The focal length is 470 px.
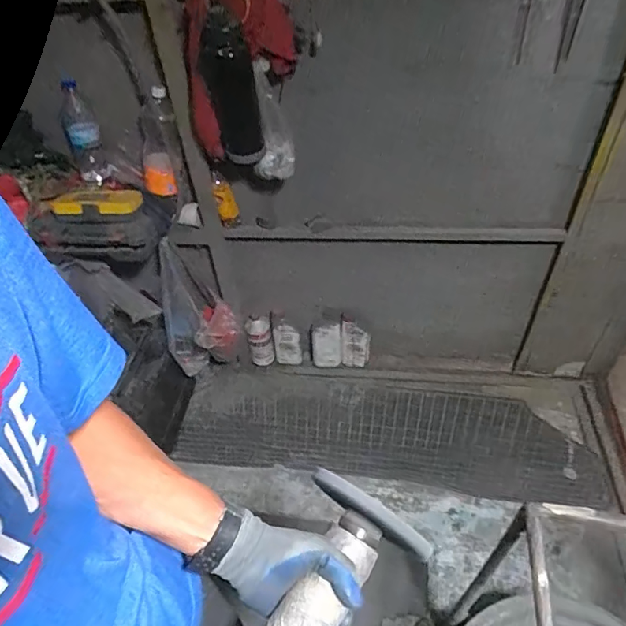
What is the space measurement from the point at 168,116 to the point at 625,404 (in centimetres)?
157.1

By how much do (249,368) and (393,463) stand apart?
1.877 ft

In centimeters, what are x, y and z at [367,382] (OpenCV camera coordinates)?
(18.2, 23.5, 158.0)

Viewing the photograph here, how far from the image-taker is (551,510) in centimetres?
57.5

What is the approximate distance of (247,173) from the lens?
118.8 cm

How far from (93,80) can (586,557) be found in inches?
64.04

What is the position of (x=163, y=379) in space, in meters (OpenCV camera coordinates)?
(-0.437, 0.195, 1.373)

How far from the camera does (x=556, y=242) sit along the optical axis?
4.059 feet

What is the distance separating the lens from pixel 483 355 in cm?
154.5

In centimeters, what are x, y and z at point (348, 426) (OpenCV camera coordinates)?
(10.9, 35.5, 146.1)

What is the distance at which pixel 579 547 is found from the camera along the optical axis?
1.18 m

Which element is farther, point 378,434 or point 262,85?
point 378,434

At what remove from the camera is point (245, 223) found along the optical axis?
1278 millimetres

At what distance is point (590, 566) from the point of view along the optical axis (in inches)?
45.11

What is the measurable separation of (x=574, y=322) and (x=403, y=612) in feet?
3.08

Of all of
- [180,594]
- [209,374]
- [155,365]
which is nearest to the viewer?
[180,594]

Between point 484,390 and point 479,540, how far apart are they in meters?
0.51

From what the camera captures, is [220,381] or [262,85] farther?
[220,381]

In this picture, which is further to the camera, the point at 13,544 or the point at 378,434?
the point at 378,434

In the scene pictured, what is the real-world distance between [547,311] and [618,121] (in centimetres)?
56.1

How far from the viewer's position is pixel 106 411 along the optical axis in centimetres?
41.8

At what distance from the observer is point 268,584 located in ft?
1.53

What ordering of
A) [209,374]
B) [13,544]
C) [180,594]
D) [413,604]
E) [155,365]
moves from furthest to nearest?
[209,374] → [155,365] → [413,604] → [180,594] → [13,544]
